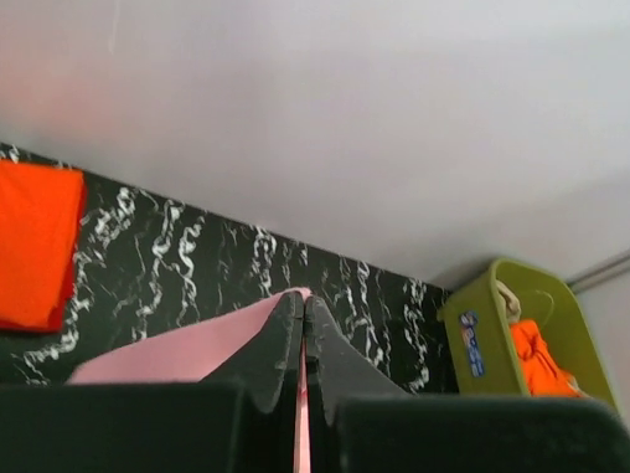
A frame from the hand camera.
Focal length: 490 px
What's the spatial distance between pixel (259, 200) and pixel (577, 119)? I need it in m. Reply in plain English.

I get 0.47 meters.

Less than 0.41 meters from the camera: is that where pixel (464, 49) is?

no

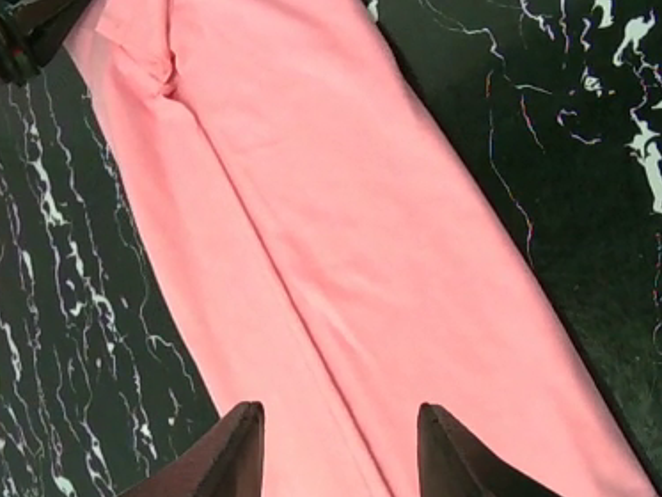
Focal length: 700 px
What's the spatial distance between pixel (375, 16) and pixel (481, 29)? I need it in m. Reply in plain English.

I get 0.06 meters.

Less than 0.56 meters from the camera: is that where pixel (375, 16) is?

yes

